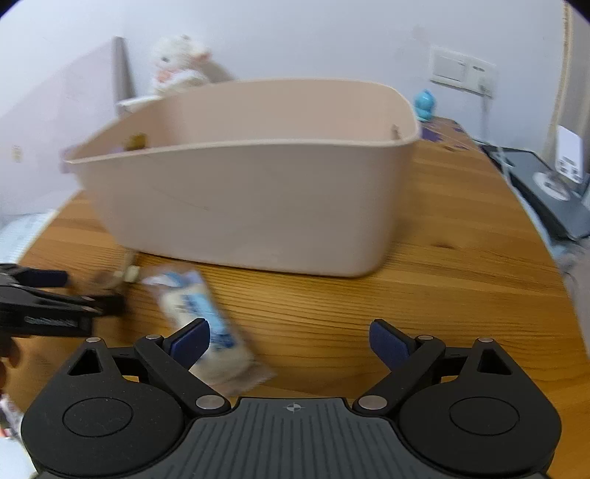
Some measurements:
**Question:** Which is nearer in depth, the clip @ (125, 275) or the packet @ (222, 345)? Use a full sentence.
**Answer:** Looking at the clip @ (125, 275) and the packet @ (222, 345), the camera sits closer to the packet.

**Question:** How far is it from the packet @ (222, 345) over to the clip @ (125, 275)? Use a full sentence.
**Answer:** The straight-line distance between the packet @ (222, 345) and the clip @ (125, 275) is 13.9 cm.

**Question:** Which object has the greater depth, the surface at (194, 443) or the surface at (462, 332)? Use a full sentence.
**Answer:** Between the surface at (194, 443) and the surface at (462, 332), the object deeper in the scene is the surface at (462, 332).

